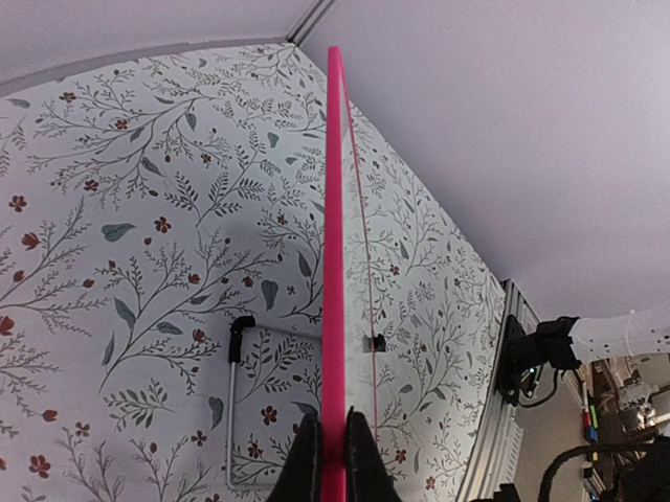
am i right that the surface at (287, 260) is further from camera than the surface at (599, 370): No.
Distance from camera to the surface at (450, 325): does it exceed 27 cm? Yes.
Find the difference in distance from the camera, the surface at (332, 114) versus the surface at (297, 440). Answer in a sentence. The additional distance from the camera to the surface at (332, 114), beyond the surface at (297, 440), is 7.6 cm.
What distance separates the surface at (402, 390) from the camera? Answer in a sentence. Relative to the camera, the surface at (402, 390) sits at a depth of 39.7 cm.
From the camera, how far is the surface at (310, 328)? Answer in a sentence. From the lens, the surface at (310, 328) is about 36.2 cm away.
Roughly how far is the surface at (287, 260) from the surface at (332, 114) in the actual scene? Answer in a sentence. The 3D distance between the surface at (287, 260) and the surface at (332, 114) comes to 25.1 cm.
